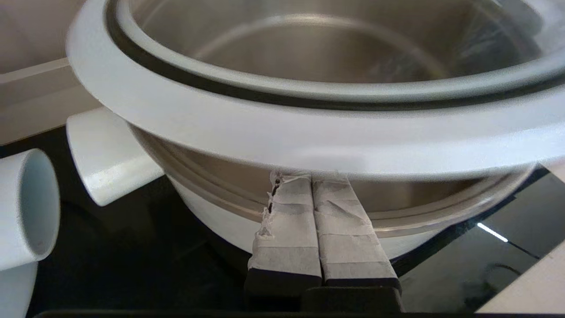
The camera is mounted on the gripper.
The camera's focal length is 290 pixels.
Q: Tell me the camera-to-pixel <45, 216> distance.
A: The camera is 187mm from pixel <45, 216>.
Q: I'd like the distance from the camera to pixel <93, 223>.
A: 249mm from the camera.
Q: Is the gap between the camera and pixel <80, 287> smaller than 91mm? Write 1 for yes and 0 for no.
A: 0
